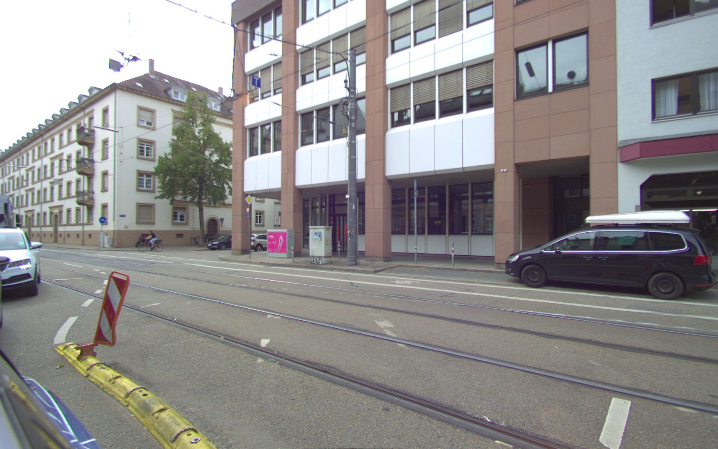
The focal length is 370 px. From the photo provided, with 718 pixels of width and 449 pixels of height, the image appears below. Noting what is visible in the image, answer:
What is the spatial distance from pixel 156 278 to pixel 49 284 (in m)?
2.77

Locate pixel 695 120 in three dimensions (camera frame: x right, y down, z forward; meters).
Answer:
(9.50, -2.77, 10.36)

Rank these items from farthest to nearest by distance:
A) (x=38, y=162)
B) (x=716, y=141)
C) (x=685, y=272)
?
1. (x=38, y=162)
2. (x=716, y=141)
3. (x=685, y=272)

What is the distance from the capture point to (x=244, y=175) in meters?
23.6

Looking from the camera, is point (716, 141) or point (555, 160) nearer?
point (716, 141)

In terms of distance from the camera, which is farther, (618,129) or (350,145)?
(350,145)

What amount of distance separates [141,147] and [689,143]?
136 feet

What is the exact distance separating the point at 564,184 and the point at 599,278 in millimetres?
11639

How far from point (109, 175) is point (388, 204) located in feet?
106

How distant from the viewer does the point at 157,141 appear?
38.7 meters

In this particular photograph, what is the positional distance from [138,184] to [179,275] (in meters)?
28.9

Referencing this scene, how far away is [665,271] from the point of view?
8909mm

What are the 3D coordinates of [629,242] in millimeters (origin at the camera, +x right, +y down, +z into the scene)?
(6794, 457, 9172)

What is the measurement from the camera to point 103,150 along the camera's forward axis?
3812 centimetres

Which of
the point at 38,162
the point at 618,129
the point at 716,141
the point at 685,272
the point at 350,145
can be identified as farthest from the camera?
the point at 38,162

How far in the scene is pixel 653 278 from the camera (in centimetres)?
901

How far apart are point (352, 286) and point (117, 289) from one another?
20.2 feet

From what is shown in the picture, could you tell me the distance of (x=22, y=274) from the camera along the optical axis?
827 cm

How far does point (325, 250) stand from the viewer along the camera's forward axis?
16590mm

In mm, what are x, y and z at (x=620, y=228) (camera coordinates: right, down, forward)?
(6813, 116, 9520)

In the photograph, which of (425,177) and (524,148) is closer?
(524,148)

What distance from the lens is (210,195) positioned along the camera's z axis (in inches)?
1533

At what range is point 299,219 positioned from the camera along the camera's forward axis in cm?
2083
